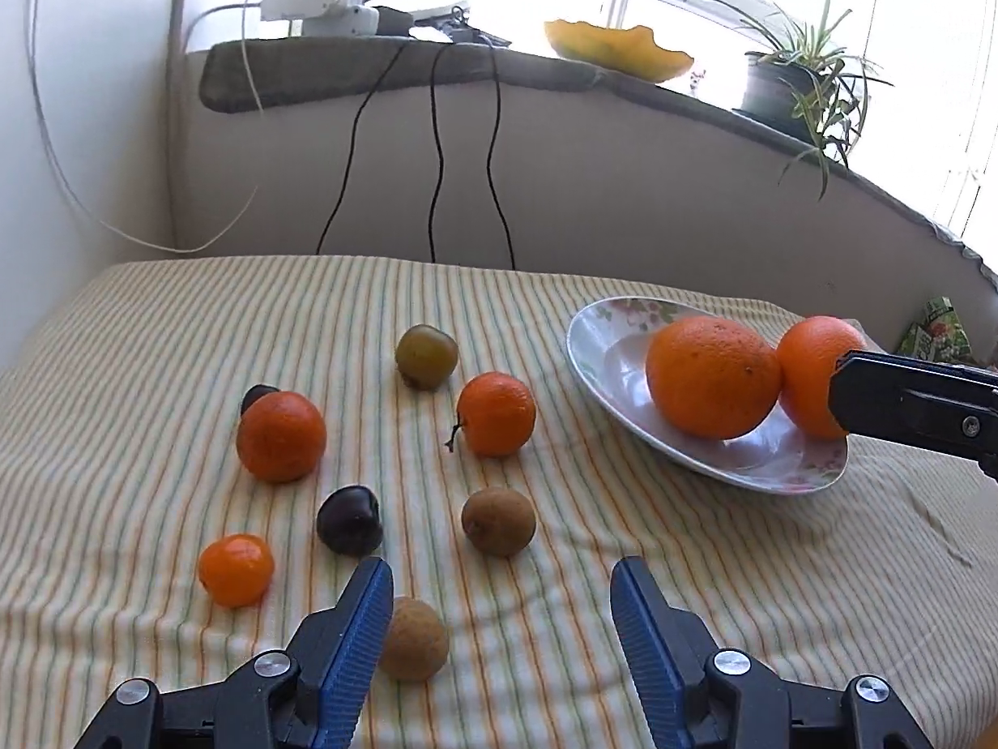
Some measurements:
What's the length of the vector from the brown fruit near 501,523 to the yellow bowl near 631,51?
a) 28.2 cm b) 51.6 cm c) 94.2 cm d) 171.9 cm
b)
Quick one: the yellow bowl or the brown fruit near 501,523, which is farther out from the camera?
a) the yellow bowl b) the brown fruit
a)
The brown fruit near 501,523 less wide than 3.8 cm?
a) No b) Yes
b)
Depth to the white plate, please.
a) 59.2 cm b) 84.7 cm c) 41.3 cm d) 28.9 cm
d)
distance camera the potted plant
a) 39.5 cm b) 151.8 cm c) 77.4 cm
a)
